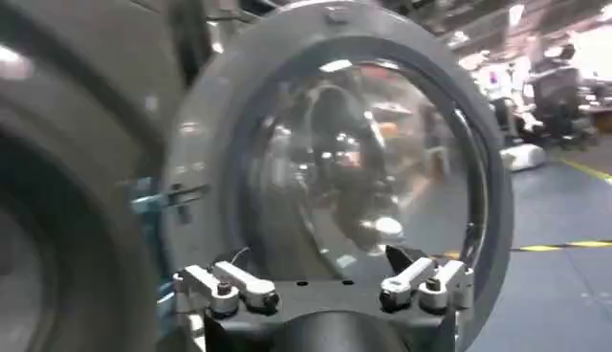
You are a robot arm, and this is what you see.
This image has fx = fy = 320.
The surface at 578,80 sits 4.41 metres from the camera.
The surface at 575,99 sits 4.50 metres from the camera.
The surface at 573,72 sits 4.40 metres from the camera.
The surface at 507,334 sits 0.96 metres from the camera.
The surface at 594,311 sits 0.96 metres from the camera.
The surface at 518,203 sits 2.49 metres from the camera.
